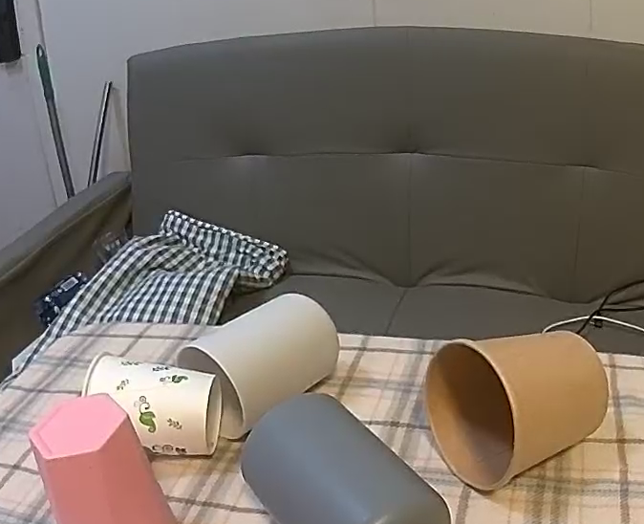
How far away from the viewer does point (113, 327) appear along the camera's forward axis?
54.5 cm

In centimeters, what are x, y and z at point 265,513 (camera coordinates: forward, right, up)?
(31.8, -3.3, -14.4)

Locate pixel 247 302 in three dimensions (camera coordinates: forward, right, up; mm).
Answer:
(985, -124, -67)

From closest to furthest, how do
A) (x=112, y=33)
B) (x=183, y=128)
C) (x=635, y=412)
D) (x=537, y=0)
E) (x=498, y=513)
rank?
(x=498, y=513) < (x=635, y=412) < (x=537, y=0) < (x=183, y=128) < (x=112, y=33)

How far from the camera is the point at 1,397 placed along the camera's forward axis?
0.446 m

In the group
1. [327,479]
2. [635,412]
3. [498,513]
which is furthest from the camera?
[635,412]

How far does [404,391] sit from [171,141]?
86.9cm

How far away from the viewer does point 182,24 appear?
1.153 m

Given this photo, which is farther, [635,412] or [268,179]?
[268,179]

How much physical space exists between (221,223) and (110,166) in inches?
15.15

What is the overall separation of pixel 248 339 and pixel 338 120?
71.1cm

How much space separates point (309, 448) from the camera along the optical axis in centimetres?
27.7

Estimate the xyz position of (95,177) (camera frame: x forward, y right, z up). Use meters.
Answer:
(1.261, -0.507, 0.207)

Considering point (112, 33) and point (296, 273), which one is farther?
point (112, 33)

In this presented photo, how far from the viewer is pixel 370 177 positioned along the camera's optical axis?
1022mm

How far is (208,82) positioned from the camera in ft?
3.557

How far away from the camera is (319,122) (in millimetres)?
1030

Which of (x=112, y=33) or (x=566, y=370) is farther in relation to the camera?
(x=112, y=33)

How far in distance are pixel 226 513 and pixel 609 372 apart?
30.9 cm

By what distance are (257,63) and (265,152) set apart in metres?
0.169

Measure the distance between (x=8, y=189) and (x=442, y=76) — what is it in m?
1.193

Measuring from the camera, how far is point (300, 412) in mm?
298

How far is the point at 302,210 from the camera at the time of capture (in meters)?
1.076
